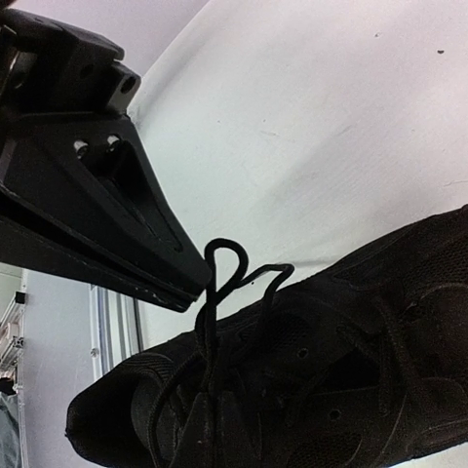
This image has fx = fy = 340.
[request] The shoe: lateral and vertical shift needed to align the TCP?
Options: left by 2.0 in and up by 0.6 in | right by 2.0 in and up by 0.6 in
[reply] right by 2.0 in and up by 0.6 in
